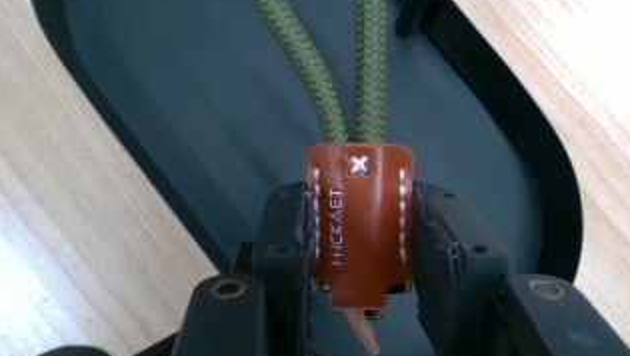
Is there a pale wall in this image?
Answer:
no
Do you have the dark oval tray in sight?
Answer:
yes
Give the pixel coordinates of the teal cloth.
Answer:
I'd need a view that shows the teal cloth, and this one doesn't.
